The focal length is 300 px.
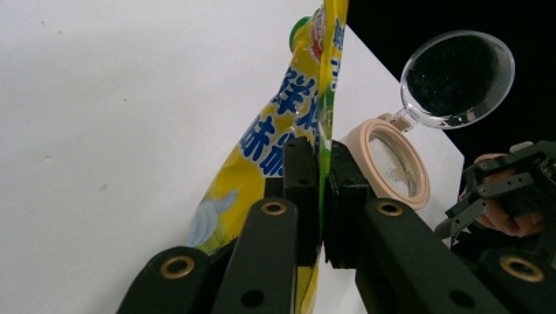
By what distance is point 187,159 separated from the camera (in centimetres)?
23.8

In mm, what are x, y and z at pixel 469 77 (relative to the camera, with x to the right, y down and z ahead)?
(153, -64, 234)

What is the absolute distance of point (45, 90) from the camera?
0.20 metres

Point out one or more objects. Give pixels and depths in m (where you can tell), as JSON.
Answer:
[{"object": "container", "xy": [392, 161], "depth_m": 0.266}, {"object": "pouch", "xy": [267, 138]}]

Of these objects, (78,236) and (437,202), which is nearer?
(78,236)

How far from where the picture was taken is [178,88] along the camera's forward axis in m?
0.27

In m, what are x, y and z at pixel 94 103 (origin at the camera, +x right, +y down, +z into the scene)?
(-0.134, -0.040, 0.219)

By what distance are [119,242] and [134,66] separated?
0.486 ft

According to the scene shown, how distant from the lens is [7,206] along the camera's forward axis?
0.16m

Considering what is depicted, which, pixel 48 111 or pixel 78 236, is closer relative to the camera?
pixel 78 236

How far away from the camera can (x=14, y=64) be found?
201 millimetres

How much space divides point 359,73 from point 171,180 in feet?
1.19

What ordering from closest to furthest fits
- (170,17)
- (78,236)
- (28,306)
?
(28,306), (78,236), (170,17)

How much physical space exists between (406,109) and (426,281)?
22.5 centimetres

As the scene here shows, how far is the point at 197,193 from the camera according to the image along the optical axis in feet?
0.75

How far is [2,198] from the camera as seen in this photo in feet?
0.54

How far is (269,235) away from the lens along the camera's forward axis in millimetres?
64

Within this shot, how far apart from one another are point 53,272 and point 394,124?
261 millimetres
